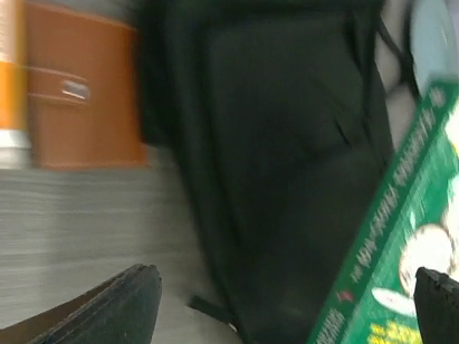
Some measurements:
Prompt: Relative to the brown wallet, is steering to the right a move toward or away from it?
Response: Away from

Prompt: Should a rope on the brown wallet be pulled rightwards to centre it in the frame?
Response: Yes

